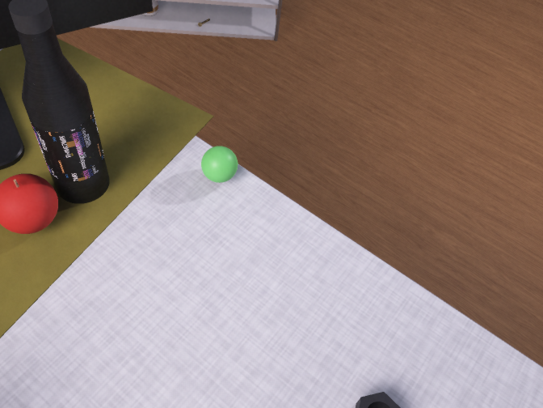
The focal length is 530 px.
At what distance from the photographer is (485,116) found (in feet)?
6.037

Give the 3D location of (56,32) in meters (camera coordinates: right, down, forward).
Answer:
(-0.247, -0.197, 0.606)

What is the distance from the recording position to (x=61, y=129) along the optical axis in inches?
19.57

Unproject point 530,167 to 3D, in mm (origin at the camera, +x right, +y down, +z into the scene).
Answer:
(829, -118, 1719)

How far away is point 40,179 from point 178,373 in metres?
0.245

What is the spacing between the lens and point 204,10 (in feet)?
6.651

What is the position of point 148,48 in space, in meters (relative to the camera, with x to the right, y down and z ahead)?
(-0.442, -0.557, 1.891)

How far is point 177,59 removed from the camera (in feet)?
6.132

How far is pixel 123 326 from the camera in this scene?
515mm

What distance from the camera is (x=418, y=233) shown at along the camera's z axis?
1.523 metres

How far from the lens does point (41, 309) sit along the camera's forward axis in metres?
0.517

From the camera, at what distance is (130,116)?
67.7cm

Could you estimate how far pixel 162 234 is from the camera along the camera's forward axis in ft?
1.905

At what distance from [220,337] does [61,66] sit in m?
0.291

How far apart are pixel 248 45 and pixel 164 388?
5.402 feet

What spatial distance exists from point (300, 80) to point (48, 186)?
1.420m

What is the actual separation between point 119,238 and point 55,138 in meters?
0.128

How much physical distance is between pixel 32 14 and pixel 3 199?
19.5 centimetres
